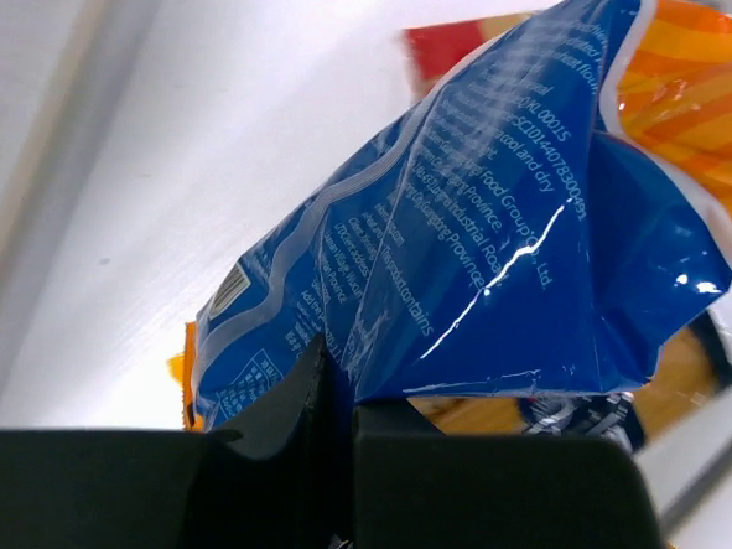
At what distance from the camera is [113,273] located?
0.323 m

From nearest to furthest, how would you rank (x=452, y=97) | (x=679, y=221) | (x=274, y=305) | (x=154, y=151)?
(x=679, y=221) → (x=452, y=97) → (x=274, y=305) → (x=154, y=151)

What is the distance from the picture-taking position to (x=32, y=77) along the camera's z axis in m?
0.259

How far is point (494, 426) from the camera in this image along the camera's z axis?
0.270 meters

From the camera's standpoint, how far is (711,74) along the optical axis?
0.402 feet

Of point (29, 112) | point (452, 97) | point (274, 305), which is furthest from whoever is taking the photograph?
point (29, 112)

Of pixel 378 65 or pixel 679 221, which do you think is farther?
pixel 378 65

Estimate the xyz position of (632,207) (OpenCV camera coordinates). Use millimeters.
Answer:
(60, -15, 110)

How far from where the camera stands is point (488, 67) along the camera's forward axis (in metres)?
0.129

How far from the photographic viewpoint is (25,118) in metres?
0.258

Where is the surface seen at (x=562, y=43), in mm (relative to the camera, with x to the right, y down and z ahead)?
(46, -54, 115)

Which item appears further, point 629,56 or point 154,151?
point 154,151

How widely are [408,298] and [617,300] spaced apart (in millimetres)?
49

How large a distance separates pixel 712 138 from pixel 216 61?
305 mm

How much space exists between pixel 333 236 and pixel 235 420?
7.4cm

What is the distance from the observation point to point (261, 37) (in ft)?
1.099

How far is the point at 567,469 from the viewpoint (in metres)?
0.032

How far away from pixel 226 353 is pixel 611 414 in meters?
0.234

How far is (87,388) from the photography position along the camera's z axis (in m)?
0.318

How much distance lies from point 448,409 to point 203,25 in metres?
0.299

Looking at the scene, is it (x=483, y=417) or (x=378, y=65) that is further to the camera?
(x=378, y=65)

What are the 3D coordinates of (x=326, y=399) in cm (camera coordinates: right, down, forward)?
(-0.8, 2.7, 10.3)

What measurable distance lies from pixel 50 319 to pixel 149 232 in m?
0.087
